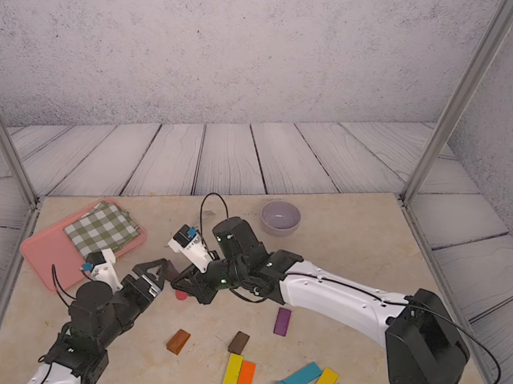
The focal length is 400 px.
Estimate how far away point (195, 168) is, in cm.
119.5
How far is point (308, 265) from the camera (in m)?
0.63
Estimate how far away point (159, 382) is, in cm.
87.2
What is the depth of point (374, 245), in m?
1.12
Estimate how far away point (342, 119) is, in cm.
107.4
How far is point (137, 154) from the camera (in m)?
1.16
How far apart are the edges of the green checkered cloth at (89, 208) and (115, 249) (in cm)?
16.4
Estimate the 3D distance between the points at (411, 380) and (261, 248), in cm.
29.7
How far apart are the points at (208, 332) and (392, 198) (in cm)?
73.4
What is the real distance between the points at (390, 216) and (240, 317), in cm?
58.1
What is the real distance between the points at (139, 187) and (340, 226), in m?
0.62
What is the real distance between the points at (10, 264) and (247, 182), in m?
0.74
